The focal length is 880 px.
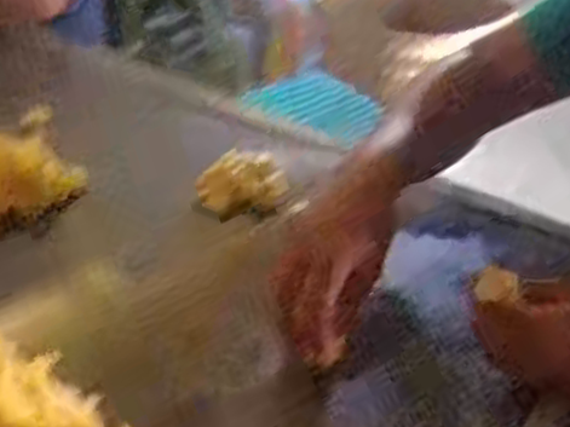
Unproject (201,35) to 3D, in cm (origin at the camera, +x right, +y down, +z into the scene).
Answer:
(-21.9, -46.7, 231.2)

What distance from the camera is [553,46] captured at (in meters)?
0.754

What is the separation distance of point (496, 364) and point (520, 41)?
1.016 feet

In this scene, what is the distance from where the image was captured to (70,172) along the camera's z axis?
0.791 m

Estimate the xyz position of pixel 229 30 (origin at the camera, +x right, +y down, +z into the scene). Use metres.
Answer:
(-0.146, -0.481, 2.314)

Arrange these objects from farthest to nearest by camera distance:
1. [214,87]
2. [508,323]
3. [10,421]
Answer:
[214,87], [508,323], [10,421]

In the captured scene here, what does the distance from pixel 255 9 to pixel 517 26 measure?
1617 millimetres

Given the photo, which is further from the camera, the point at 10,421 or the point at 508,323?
the point at 508,323

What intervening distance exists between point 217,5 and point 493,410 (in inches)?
71.13

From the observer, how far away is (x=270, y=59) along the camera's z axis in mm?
2395

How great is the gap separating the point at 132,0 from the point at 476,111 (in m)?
1.583

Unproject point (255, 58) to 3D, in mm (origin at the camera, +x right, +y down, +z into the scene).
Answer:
(-78, -419, 2378)

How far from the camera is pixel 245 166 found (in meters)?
0.778

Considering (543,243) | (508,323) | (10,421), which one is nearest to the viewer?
(10,421)

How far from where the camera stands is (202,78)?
7.662 feet

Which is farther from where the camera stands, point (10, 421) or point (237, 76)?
point (237, 76)

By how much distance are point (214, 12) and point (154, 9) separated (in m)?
0.156

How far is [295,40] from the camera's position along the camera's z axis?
238.7cm

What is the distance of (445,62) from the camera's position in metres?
0.787

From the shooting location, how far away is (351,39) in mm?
2090

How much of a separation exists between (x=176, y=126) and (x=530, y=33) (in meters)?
0.466

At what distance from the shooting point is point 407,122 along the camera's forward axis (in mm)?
660
